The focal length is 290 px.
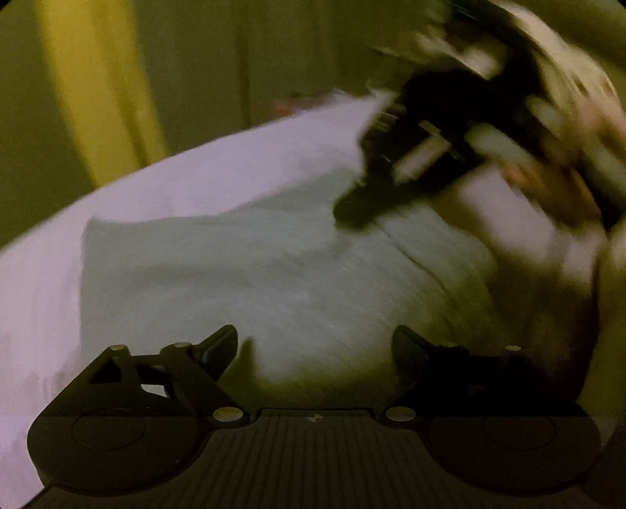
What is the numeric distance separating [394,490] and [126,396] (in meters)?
0.066

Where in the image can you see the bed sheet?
[196,172]

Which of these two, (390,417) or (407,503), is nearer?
(407,503)

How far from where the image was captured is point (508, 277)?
31.1 centimetres

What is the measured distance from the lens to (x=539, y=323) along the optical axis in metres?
0.259

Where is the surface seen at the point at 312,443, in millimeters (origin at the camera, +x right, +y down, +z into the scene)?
(-1, 37, 51)

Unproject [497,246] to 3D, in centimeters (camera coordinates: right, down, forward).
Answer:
(24.9, -1.9, 34.9)

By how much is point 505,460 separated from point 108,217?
565 millimetres

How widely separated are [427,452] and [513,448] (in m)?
0.021

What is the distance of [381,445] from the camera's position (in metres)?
0.049

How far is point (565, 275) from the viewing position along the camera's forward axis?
0.988 feet

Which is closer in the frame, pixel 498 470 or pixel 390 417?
pixel 498 470

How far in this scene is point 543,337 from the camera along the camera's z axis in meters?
0.245

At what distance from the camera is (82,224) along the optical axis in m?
0.401

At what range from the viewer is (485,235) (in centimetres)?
36.4

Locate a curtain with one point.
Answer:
(98,78)

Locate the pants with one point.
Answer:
[274, 270]

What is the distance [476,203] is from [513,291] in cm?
18.3

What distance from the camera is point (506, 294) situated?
11.56 inches
